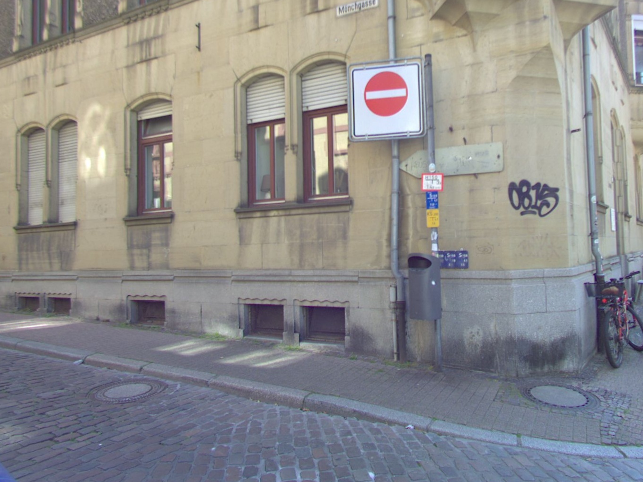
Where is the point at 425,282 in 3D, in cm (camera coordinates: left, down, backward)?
(-111, 43, -495)

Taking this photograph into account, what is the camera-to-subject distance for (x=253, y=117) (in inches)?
279

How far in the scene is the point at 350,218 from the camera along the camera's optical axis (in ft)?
19.9

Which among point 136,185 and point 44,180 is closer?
point 136,185

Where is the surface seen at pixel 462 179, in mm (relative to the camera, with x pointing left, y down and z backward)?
(-1626, -683, -5309)

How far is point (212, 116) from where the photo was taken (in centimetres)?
723

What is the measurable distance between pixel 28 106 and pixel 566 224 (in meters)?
9.99

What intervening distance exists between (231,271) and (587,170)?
5151 millimetres

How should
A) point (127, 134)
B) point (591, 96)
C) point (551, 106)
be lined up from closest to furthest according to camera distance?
point (551, 106), point (591, 96), point (127, 134)

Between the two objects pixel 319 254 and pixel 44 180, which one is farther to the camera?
pixel 44 180

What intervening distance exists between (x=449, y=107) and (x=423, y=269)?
1.88m

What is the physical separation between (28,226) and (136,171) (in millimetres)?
2873

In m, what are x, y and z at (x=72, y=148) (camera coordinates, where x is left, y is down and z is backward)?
(4.72, -1.72, -9.32)

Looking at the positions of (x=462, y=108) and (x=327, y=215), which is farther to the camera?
(x=327, y=215)

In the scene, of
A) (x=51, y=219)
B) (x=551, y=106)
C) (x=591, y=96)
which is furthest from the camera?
(x=51, y=219)

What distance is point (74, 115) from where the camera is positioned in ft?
29.3

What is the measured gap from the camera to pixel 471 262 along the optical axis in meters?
5.24

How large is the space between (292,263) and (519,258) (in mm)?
2955

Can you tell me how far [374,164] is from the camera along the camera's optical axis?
33.9ft

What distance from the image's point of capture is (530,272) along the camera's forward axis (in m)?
5.01

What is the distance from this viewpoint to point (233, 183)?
7018mm

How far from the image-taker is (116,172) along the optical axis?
8.34m

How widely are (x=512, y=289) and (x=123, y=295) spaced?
20.4ft
